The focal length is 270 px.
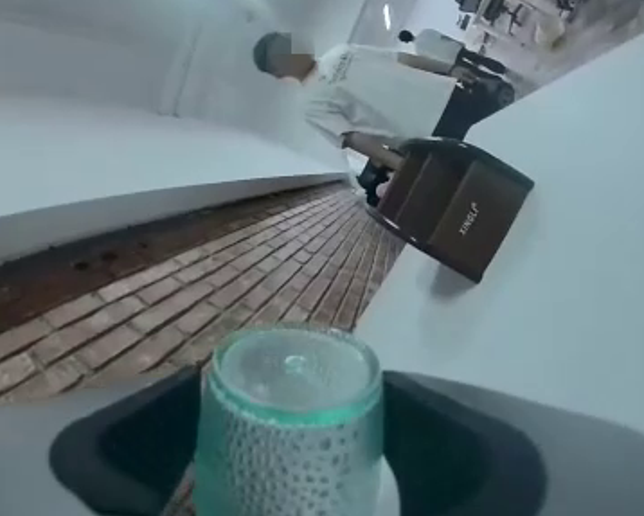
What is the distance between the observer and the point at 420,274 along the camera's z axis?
0.423m

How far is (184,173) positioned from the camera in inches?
34.17

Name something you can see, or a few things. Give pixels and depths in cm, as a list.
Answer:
- green cup (290, 461): 6.8 cm

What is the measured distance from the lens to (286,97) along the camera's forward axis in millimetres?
3017

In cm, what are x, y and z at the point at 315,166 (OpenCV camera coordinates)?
(-5.1, -84.5, 241.6)

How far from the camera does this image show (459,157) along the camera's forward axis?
221mm

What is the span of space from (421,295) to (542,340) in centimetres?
24.2

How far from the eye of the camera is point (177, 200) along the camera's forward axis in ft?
2.553

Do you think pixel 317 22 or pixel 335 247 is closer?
pixel 335 247

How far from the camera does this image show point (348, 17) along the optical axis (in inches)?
102.43

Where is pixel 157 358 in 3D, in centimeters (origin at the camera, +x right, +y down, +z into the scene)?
(-29.1, 18.5, 42.2)

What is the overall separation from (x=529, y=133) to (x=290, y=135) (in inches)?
131.89

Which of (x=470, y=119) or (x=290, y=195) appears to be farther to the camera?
(x=290, y=195)

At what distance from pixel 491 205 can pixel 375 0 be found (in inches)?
163.49

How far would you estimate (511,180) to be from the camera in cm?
20.2

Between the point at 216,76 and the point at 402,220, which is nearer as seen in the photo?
the point at 402,220

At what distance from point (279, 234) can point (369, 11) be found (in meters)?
3.562

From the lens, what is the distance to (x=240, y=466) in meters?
0.068
